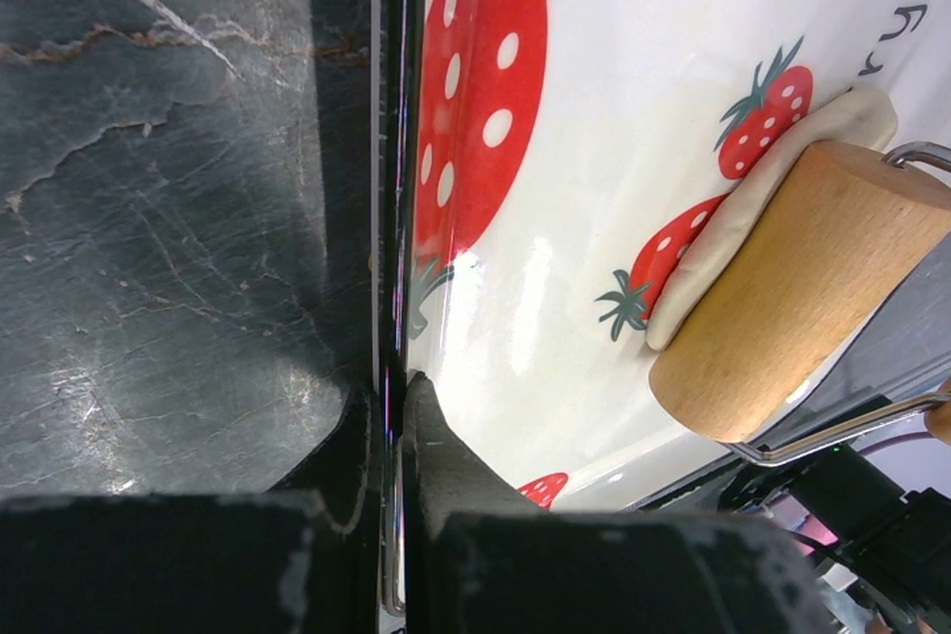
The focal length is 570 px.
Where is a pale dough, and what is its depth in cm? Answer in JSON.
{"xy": [853, 119], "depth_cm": 16.3}
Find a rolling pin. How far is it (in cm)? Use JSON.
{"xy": [857, 214], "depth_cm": 15.0}
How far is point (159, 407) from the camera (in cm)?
12.4
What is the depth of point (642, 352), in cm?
21.5
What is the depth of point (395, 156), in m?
0.109
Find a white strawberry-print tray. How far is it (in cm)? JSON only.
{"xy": [605, 108], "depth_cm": 12.7}
